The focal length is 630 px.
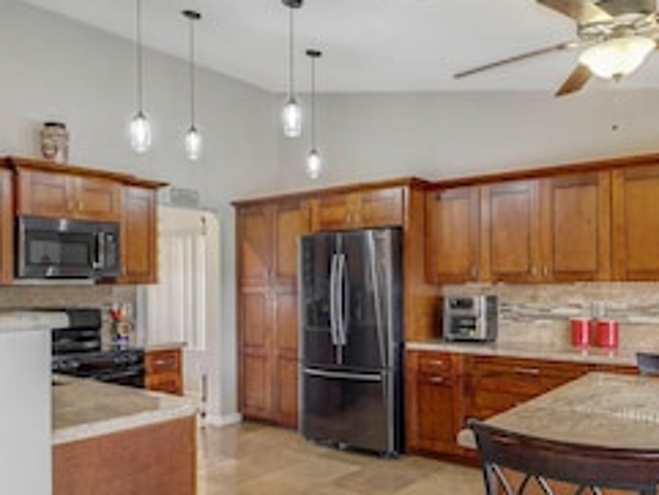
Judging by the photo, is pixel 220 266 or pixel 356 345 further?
pixel 220 266

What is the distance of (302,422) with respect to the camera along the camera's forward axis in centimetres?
536

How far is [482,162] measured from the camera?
5416 millimetres

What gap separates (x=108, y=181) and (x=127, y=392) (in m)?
2.66

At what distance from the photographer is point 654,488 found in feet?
4.46

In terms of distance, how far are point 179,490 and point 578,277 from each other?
3403 millimetres

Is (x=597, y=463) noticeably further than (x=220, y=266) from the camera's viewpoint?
No

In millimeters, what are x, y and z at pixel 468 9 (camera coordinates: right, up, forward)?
(765, 1307, 3701)

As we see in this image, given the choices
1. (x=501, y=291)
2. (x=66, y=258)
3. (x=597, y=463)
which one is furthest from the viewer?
(x=501, y=291)

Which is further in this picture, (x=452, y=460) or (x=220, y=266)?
(x=220, y=266)

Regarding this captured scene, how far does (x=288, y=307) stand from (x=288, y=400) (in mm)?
843

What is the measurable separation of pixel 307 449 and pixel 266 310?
139cm

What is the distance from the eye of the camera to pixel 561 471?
1406mm

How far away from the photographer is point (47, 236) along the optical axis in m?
4.34

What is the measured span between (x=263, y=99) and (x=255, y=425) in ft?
10.6

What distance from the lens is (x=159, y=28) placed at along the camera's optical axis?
492 cm

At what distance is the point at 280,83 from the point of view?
6.14 meters

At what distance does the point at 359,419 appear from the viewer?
5.00 metres

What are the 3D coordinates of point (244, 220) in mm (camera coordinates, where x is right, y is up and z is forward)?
(-841, 223, 6097)

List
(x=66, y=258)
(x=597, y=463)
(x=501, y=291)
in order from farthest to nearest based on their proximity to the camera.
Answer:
(x=501, y=291)
(x=66, y=258)
(x=597, y=463)

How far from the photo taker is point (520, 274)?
4.86m

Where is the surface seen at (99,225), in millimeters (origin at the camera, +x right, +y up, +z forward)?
(-1721, 133, 4651)

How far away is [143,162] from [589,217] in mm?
3613
